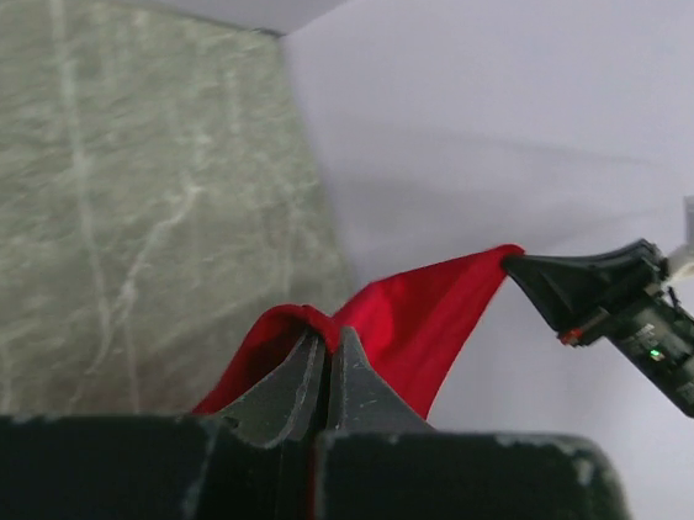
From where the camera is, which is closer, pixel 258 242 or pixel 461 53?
pixel 258 242

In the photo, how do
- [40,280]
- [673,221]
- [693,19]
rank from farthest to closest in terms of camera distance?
[673,221] > [693,19] > [40,280]

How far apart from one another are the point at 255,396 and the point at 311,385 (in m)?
0.011

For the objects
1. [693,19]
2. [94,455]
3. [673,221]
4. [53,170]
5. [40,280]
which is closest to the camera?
[94,455]

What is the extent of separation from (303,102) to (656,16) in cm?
46.7

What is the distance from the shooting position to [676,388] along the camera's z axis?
388 mm

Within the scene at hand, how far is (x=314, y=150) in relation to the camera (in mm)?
749

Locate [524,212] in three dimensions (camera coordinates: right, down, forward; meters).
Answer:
(0.243, -0.065, 0.657)

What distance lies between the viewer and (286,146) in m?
0.687

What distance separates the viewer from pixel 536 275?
17.13 inches

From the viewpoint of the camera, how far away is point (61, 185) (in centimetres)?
40.2

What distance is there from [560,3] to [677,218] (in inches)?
11.58

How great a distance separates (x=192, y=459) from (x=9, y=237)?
1.341 feet

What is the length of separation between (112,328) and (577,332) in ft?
1.313

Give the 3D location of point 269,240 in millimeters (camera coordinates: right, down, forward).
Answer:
(-98, -24, 614)

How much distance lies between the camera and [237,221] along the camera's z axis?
1.871 feet

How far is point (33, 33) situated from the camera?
0.410 meters

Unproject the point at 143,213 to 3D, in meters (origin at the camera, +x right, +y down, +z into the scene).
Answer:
(-0.194, -0.044, 0.464)

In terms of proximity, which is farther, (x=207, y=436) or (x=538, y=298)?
(x=538, y=298)

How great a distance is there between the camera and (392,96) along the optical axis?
27.42 inches

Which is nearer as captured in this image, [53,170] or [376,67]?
[53,170]

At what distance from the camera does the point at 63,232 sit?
396mm

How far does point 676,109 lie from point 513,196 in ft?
0.673
